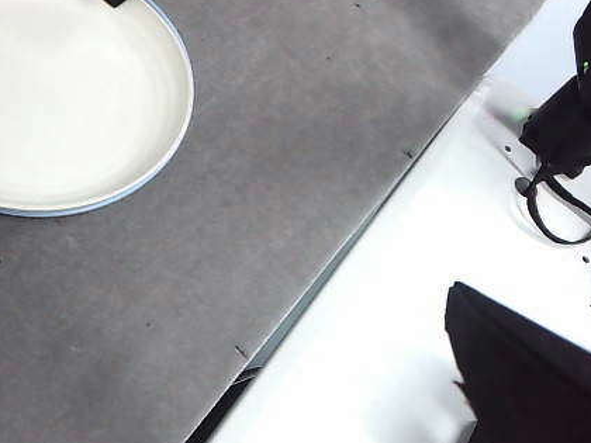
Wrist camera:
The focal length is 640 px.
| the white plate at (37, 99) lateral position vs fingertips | left: 4.8 inches |
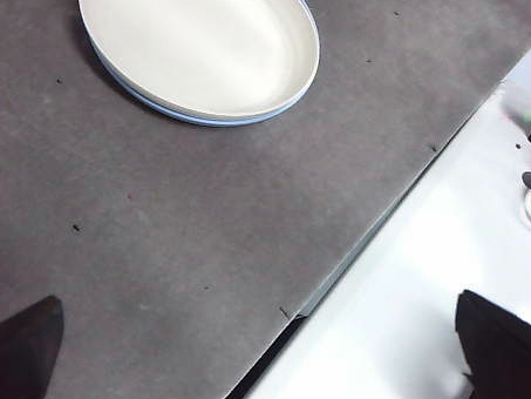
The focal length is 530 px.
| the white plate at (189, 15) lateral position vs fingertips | left: 2.6 inches |
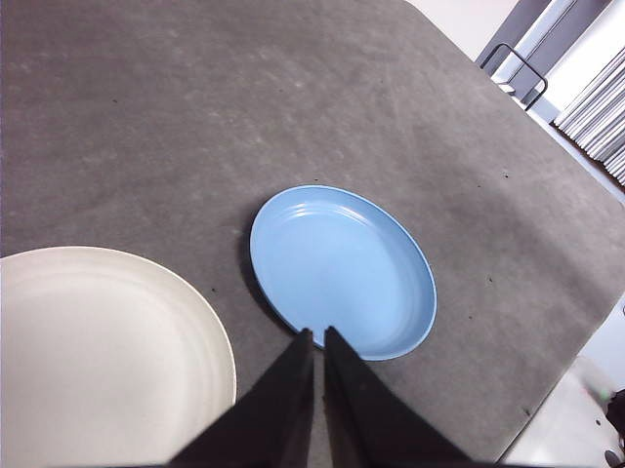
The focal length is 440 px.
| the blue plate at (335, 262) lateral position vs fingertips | right: 0.6 inches |
